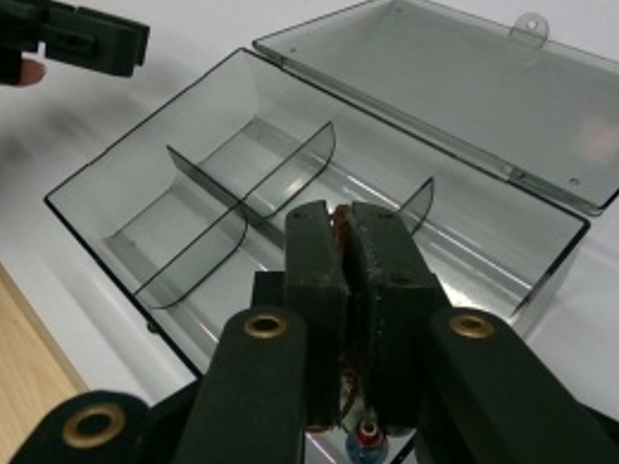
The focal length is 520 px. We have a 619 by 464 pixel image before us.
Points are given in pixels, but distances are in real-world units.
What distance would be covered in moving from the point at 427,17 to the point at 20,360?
0.986 feet

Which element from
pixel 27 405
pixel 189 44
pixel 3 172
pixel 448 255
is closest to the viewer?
pixel 448 255

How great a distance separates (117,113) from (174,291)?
153mm

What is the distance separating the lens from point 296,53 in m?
0.268

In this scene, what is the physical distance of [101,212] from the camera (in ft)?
0.822

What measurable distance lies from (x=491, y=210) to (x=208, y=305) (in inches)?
4.95

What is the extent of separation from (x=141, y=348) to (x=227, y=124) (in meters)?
0.126

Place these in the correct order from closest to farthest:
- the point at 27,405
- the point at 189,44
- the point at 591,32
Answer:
the point at 27,405, the point at 591,32, the point at 189,44

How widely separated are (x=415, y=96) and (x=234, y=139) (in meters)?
0.102

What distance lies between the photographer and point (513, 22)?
299mm

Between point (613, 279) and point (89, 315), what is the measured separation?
22.6cm

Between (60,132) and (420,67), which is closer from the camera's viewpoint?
(420,67)

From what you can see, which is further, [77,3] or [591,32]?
[77,3]

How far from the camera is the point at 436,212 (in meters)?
0.233

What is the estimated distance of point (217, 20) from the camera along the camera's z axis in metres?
0.360

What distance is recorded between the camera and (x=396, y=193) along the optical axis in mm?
244

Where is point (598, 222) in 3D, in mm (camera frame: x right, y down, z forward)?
(121, -4, 219)

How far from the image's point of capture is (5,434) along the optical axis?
24.0 cm

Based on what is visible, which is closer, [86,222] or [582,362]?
[582,362]

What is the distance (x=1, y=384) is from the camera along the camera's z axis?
0.254 meters

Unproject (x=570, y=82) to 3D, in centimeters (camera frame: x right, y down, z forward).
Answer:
(13.3, -7.7, 26.4)

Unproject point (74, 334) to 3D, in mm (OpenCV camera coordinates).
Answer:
(-108, 47, 237)

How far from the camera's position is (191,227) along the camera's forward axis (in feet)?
0.846
